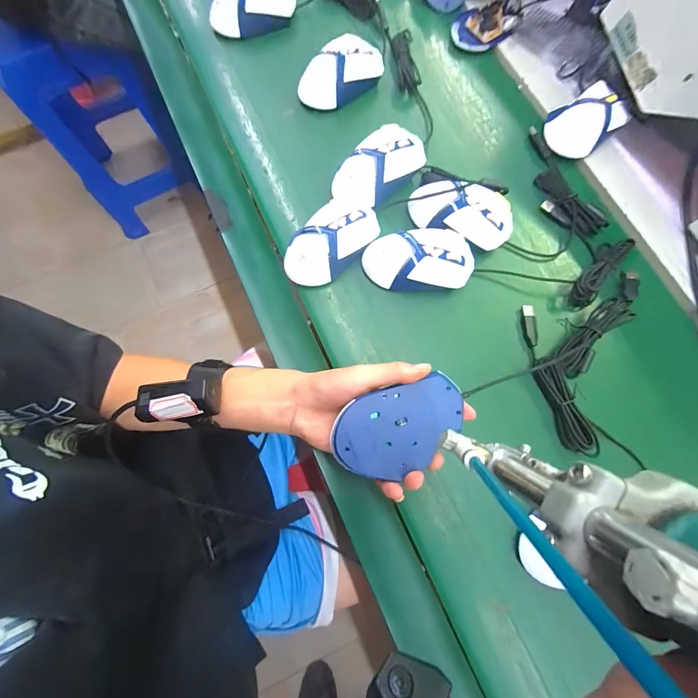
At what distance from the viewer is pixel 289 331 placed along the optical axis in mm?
407

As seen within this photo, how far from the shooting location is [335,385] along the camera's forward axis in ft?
0.93

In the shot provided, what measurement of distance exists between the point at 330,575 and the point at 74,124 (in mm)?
1825

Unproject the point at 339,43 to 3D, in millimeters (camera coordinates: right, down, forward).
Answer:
(-12, -410, 441)

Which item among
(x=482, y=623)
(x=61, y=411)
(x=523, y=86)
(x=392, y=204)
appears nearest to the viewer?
(x=61, y=411)

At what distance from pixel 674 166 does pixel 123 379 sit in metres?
0.74

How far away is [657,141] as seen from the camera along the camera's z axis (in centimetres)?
46.4

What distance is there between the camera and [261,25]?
19.44 inches

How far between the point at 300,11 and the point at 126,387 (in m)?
0.59

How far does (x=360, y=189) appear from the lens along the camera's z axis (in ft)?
1.29

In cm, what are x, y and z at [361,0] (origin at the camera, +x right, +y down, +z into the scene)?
(1.9, -53.7, 50.6)

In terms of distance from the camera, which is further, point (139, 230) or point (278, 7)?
point (139, 230)

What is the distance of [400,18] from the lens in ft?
1.72

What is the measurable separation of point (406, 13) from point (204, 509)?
2.636 ft

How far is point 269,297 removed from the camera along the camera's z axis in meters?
0.41

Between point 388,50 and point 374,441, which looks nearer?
point 374,441

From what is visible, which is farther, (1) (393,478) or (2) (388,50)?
(2) (388,50)

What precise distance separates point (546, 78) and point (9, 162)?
2.07 m

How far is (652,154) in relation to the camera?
45.8 centimetres

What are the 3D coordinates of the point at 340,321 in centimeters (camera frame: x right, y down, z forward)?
(-1.0, -3.1, 37.6)

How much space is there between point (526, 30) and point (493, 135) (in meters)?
0.20

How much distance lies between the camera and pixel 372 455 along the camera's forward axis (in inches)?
10.64

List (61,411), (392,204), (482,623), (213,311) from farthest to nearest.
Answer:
(213,311) → (392,204) → (482,623) → (61,411)
